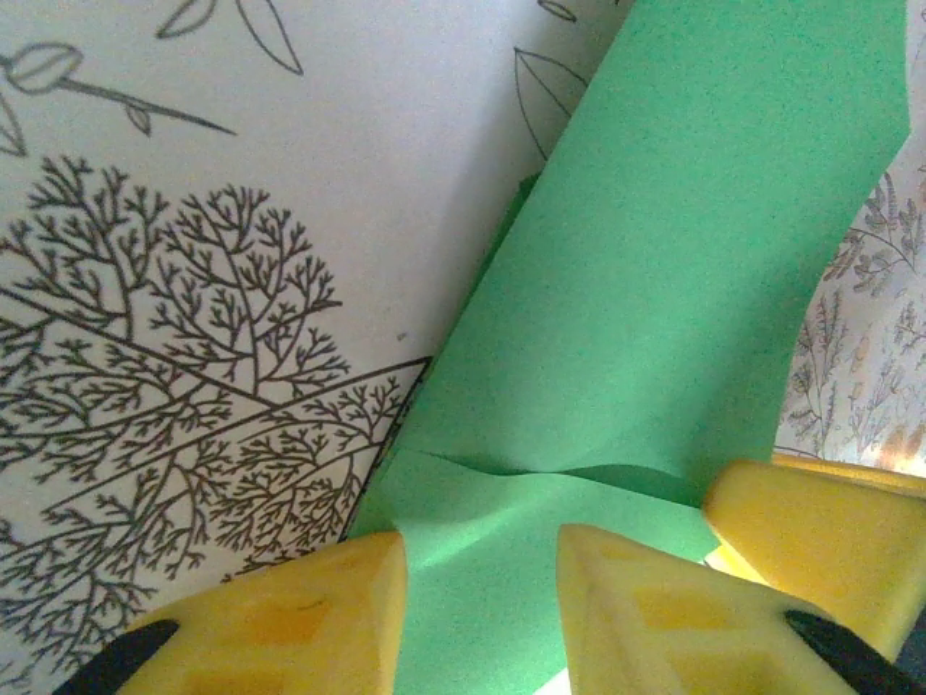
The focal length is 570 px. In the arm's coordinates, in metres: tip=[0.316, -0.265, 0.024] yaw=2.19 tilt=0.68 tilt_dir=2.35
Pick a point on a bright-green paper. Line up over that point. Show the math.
Bright-green paper: at (615, 355)
Where the gripper would land: (459, 538)
Gap right in the image ~ 0.034 m
Gap up in the image ~ 0.026 m
Image right, in the arm's axes = (cos(yaw), sin(yaw)) = (cos(2.19), sin(2.19)) = (-0.580, 0.814)
Image up, in the arm's axes = (-sin(yaw), cos(yaw)) = (-0.814, -0.580)
Move = gap right * image right + gap up * image up = 0.034 * (-0.580, 0.814) + 0.026 * (-0.814, -0.580) = (-0.041, 0.013) m
Goal = tip + move = (0.316, -0.265) + (-0.041, 0.013) = (0.275, -0.252) m
Distance to move = sqrt((-0.041)**2 + 0.013**2) = 0.043 m
Lined up already (within 0.02 m)? 0.043 >= 0.02, so no
